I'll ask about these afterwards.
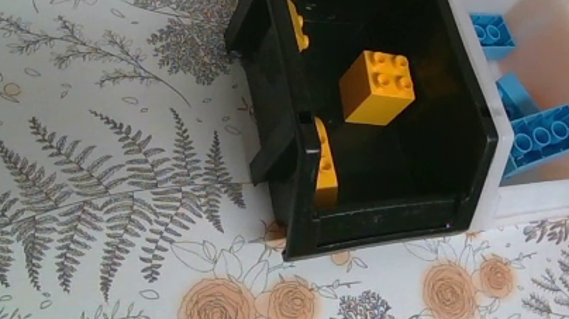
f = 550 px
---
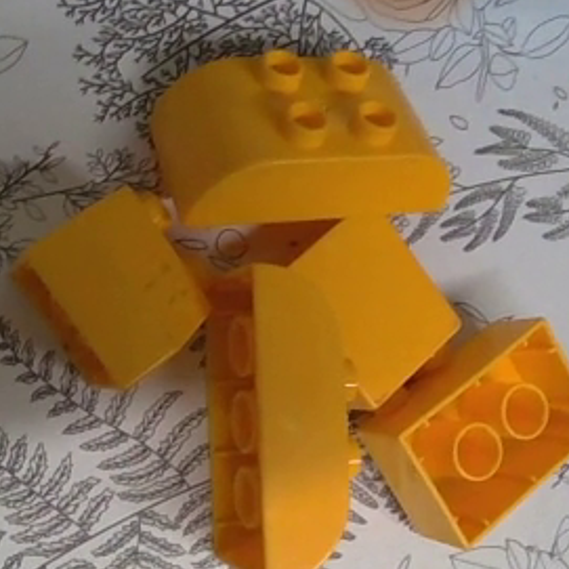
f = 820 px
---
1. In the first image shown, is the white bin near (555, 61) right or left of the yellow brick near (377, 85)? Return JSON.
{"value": "right"}
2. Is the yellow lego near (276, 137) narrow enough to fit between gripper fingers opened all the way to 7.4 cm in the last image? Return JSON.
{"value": true}
